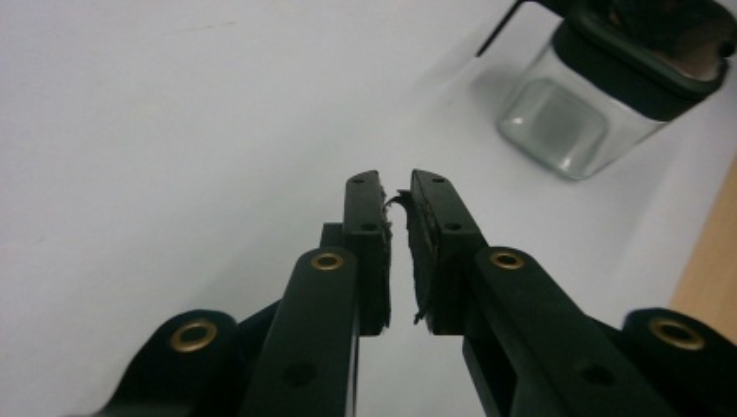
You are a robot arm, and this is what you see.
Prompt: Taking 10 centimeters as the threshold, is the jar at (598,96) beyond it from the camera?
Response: yep

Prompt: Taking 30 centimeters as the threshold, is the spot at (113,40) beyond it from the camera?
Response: nope

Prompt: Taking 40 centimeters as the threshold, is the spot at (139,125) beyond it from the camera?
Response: nope

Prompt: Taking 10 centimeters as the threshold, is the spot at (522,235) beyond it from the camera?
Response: yep

